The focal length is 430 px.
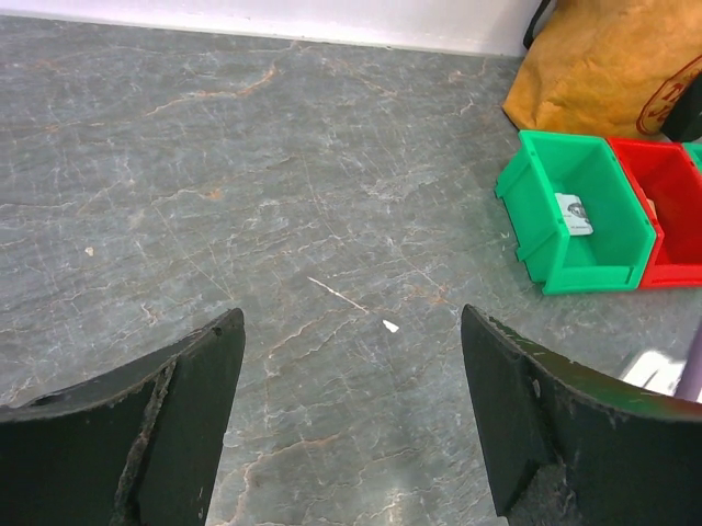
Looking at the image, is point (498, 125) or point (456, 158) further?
point (498, 125)

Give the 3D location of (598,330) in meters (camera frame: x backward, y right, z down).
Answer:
(-0.474, 0.268, 0.074)

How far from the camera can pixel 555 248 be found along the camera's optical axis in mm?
432

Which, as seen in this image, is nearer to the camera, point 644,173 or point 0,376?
point 0,376

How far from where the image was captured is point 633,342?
1.564 feet

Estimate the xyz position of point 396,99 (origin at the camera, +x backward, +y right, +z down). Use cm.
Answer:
(-58.2, 5.3, -22.4)

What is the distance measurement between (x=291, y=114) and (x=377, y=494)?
0.42 metres

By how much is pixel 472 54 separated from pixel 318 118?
310mm

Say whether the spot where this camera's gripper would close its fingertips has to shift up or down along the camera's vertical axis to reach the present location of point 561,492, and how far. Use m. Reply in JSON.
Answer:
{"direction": "down", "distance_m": 0.022}

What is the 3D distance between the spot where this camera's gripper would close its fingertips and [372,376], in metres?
0.26

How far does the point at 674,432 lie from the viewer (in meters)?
0.05

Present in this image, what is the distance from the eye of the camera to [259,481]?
1.094 ft

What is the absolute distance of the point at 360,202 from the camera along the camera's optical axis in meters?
0.48

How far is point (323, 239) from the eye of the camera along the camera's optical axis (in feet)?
1.48

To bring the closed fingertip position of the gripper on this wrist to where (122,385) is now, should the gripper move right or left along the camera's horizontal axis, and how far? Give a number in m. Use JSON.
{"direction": "left", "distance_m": 0.044}

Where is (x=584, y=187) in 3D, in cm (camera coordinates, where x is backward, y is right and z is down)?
(-53.6, 28.4, -9.6)

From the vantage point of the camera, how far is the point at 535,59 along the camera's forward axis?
0.62 m

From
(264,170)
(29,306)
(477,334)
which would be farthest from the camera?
(264,170)

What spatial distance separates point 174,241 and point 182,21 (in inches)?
13.31

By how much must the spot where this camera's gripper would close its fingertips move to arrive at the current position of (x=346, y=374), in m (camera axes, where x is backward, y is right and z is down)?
(-0.239, -0.008, 0.080)

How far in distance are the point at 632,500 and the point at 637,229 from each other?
0.49 metres

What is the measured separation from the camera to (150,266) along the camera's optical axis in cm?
39.5

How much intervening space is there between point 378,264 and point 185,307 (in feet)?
0.63

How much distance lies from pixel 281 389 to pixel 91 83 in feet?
1.33

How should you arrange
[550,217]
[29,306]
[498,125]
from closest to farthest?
[29,306]
[550,217]
[498,125]

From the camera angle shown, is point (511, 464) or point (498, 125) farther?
point (498, 125)

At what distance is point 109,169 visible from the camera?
0.43m
